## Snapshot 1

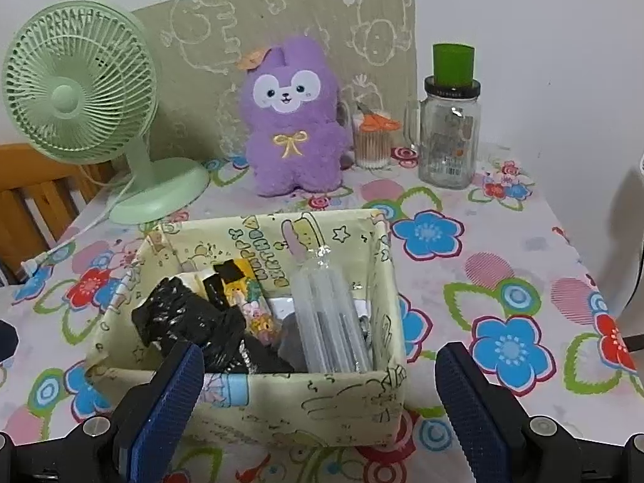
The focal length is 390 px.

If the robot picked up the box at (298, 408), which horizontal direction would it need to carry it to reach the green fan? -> left
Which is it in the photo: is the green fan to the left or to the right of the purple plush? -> left
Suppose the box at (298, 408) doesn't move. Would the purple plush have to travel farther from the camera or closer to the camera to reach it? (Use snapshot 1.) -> closer
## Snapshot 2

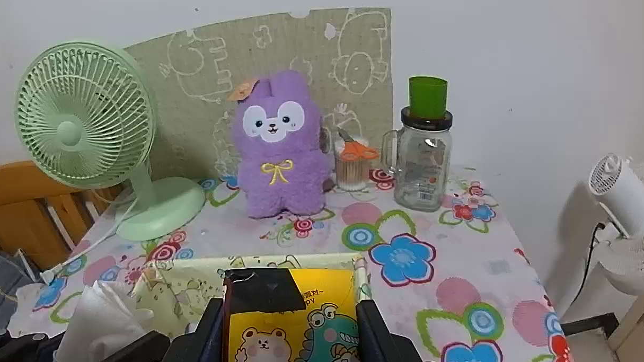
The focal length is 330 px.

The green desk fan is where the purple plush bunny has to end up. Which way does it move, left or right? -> left
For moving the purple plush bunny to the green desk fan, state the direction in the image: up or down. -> up
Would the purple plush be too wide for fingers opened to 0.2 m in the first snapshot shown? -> no
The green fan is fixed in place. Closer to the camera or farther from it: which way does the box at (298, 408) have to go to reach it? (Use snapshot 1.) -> farther
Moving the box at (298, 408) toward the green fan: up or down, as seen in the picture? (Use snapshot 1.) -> up
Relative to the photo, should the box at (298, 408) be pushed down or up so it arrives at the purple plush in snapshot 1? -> up
